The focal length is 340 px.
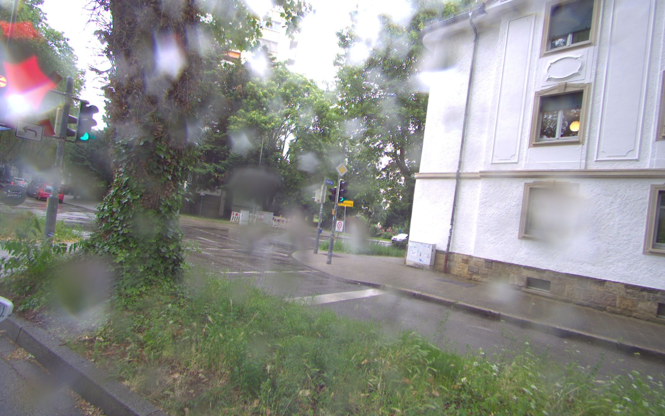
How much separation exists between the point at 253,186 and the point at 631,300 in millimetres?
31665

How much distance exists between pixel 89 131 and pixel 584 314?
12490 mm

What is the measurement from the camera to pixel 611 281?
956cm

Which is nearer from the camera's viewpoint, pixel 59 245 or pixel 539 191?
pixel 59 245

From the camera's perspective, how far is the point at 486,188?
1242 cm

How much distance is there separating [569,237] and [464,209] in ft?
12.0

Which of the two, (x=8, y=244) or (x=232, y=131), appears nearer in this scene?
(x=8, y=244)

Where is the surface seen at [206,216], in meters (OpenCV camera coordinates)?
(-14.07, -0.04, 37.62)

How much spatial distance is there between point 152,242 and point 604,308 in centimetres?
1140

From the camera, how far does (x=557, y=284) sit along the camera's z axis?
34.4 feet

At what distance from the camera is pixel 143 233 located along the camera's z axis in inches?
164

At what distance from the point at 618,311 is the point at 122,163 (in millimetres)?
36403

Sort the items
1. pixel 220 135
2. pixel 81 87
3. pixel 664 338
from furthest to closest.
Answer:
1. pixel 220 135
2. pixel 664 338
3. pixel 81 87

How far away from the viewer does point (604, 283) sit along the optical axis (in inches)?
380

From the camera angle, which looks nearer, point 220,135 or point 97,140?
point 97,140

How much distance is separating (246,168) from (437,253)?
23585 mm

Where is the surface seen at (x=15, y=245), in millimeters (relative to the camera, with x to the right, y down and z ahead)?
(-6941, 598, 7452)

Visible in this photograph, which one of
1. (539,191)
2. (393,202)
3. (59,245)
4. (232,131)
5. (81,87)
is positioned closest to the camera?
(81,87)

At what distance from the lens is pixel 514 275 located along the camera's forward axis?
11.4m

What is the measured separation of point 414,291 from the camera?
9223 millimetres

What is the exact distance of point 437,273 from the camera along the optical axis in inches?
530

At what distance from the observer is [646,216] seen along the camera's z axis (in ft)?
30.3

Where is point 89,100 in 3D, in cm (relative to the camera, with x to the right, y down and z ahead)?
(-491, -225, 687)
